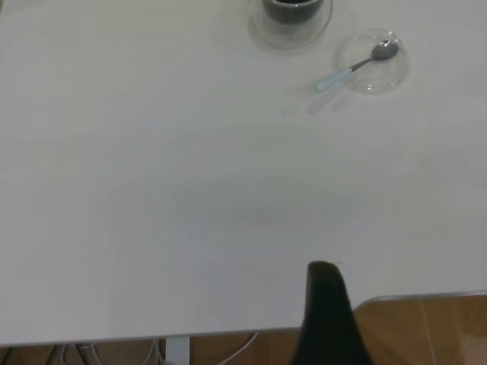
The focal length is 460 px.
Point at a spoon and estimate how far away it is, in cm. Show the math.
Position in the image: (386, 49)
Edge pixels: (315, 85), (396, 44)
Size in pixels = √((396 - 315)² + (85 - 44)²) = 91 px
Actual size ≈ 11.6 cm
Distance from the camera = focal length × actual size / size in pixels = 460 × 11.6 / 91 = 58.6 cm
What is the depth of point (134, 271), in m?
0.47
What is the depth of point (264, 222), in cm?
49.0
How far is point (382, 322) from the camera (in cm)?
128.3
